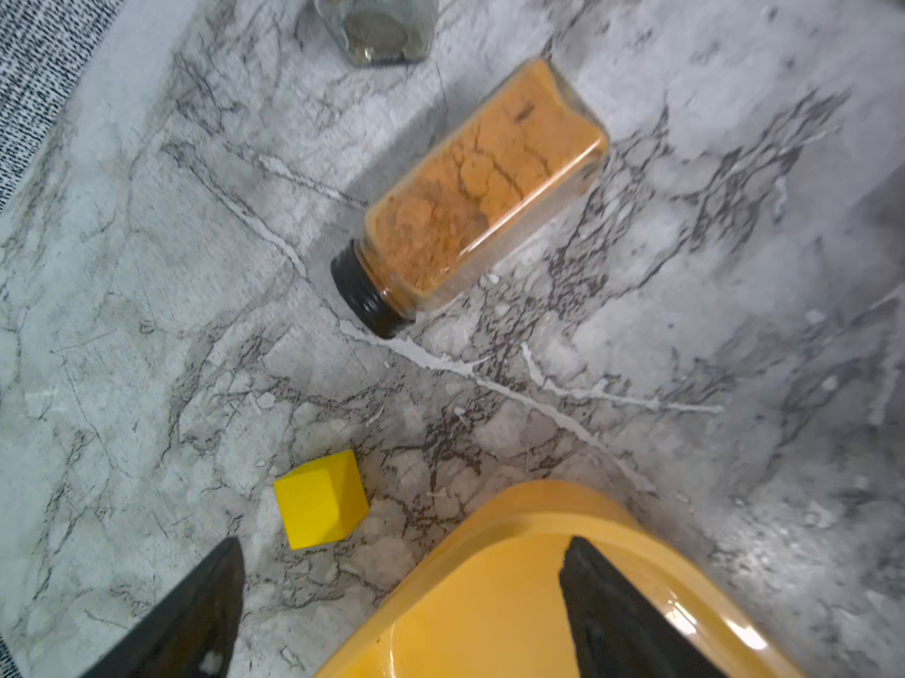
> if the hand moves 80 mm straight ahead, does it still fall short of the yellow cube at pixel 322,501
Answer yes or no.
No.
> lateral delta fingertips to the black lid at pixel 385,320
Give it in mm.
Left 4 mm.
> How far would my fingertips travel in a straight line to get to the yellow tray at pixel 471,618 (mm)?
115 mm.
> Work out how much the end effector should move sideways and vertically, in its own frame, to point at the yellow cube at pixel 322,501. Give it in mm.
Left 32 mm, down 49 mm.
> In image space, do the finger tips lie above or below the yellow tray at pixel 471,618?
Above.
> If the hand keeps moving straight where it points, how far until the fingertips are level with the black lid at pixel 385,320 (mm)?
78 mm.
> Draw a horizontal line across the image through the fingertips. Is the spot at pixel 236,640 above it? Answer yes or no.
No.
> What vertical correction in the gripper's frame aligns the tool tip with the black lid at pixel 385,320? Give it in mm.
Up 23 mm.
